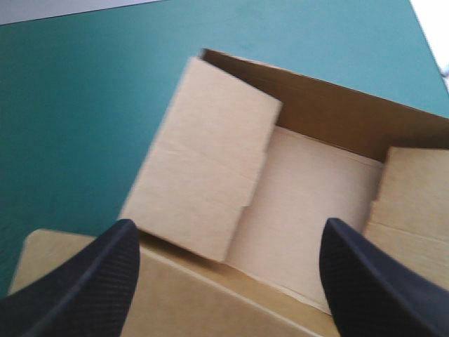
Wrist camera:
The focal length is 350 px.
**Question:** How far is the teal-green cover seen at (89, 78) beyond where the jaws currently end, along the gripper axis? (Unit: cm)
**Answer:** 39.2

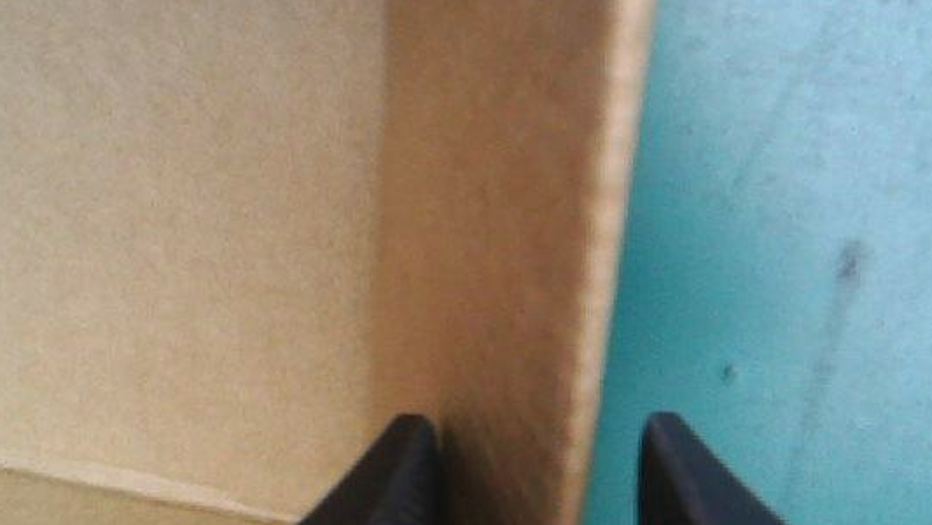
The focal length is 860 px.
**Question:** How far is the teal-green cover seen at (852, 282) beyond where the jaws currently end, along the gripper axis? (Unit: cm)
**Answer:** 8.6

